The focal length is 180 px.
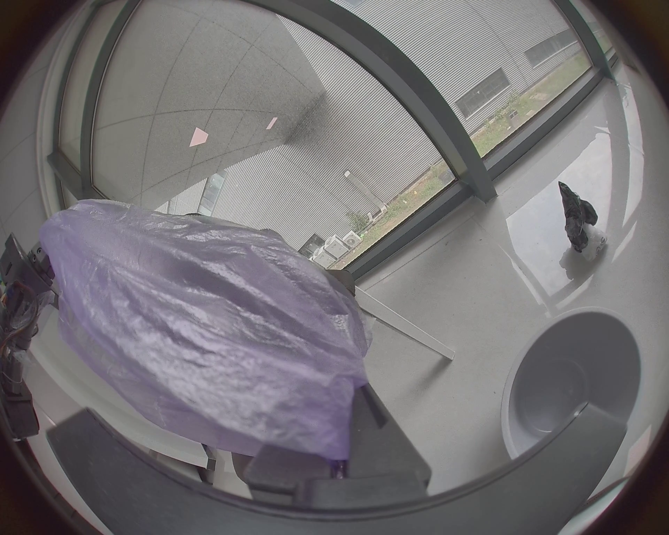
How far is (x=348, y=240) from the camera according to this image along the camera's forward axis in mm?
931

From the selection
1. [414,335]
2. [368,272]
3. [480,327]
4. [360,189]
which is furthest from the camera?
[368,272]

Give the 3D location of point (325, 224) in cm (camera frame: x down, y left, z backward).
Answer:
(-22.2, 3.9, -89.9)

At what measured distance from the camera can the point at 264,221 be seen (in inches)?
33.90

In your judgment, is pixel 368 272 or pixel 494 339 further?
pixel 368 272

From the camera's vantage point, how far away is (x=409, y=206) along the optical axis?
0.747 metres

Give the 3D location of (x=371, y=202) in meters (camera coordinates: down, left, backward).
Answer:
(-0.288, -0.169, -0.755)

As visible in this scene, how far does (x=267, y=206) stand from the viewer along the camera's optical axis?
2.675 ft

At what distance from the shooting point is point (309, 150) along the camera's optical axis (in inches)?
24.74

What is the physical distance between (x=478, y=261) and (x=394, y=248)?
389 millimetres

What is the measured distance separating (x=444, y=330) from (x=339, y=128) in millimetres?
775

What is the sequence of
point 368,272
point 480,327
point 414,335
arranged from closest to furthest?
point 414,335, point 480,327, point 368,272

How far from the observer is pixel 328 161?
0.653 m

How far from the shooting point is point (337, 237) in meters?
0.947

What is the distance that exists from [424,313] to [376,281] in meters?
0.313

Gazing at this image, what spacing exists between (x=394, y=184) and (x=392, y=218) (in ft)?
0.529

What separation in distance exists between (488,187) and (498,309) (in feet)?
1.447

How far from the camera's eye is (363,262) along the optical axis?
913 millimetres

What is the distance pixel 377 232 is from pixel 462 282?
1.495 ft

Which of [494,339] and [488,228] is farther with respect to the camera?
[488,228]

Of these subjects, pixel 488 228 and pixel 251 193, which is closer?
pixel 488 228

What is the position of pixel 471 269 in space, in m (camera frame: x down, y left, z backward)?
(0.005, -0.447, -0.501)

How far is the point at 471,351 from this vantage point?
38.5cm
